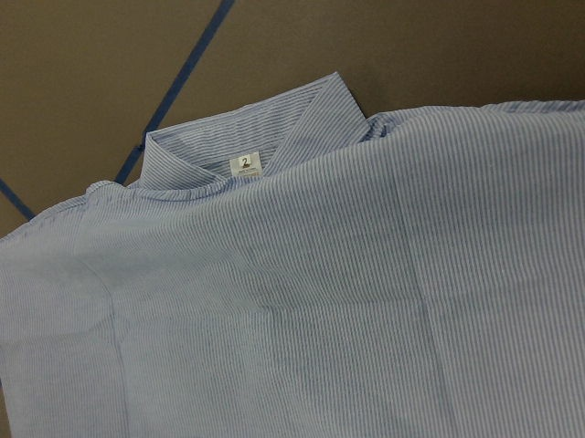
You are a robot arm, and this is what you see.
What distance separates pixel (106, 354) from the camera?
Answer:
~14.6 inches
How far from the camera would you say pixel (356, 253) is?
Answer:
~10.6 inches
the depth at pixel (11, 420)?
Answer:
~16.3 inches
What depth does the camera see pixel (231, 377) at?
Answer:
~12.4 inches
Okay, pixel (477, 101) versus pixel (167, 355): which one's closer to the camera?
Answer:
Pixel (477, 101)
From this vantage point, how far off is pixel (399, 414)?
Answer:
~10.5 inches
